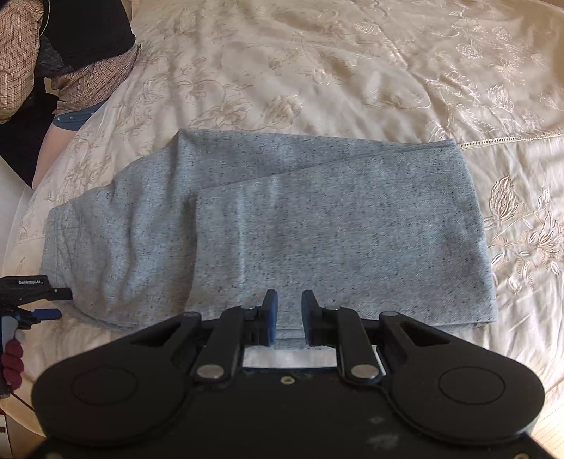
Can you estimate how far the pants at 282,226 is from the cream embroidered bedspread at 317,71? A rough figure will do. -> 25 cm
For the log: distance between point 155,131 and point 267,117? A rough figure will do. -> 19 cm
Which object has the greater depth, the cream embroidered bedspread at 317,71 or the pants at 282,226? -> the cream embroidered bedspread
By how much does the camera's distance to point 155,131 exceed its distance to point 206,236? A rough figure will do. -> 10 cm
Which one is closer up, point 267,117 or point 367,314? -> point 367,314
I need to know if point 256,81 is closer than 60 cm to the camera. Write 1 for yes and 0 for no. -> 1
